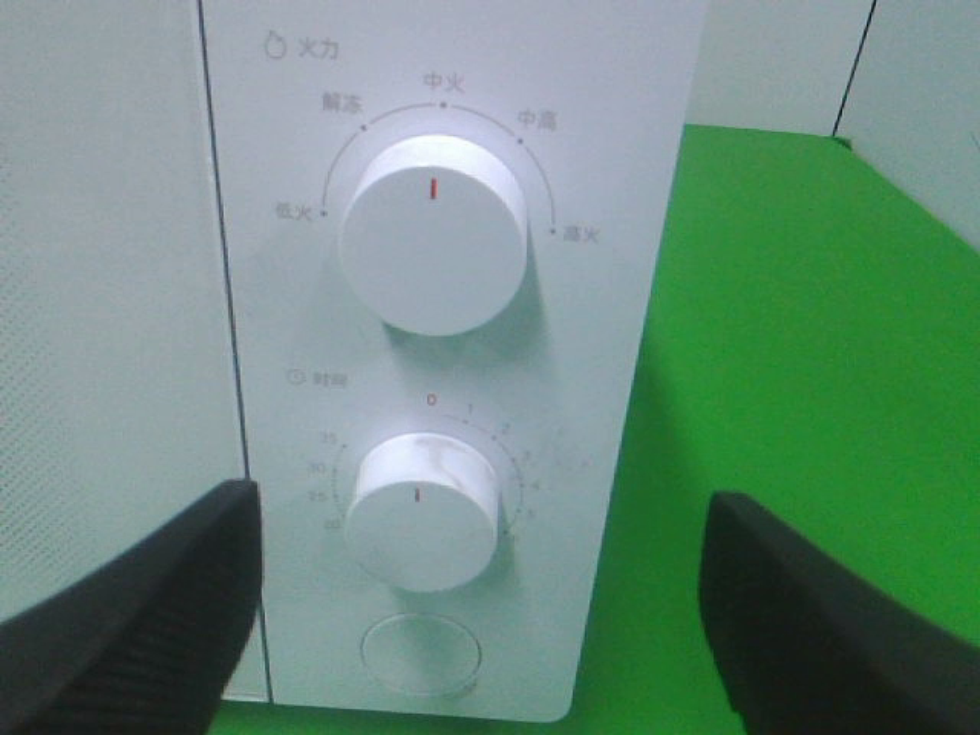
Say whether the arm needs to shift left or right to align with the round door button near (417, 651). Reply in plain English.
Going by the photo, left.
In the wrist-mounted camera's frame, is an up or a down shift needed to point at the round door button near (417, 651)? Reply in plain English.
That's a move down.
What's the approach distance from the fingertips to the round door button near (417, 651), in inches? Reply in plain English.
Around 2.9in to go.
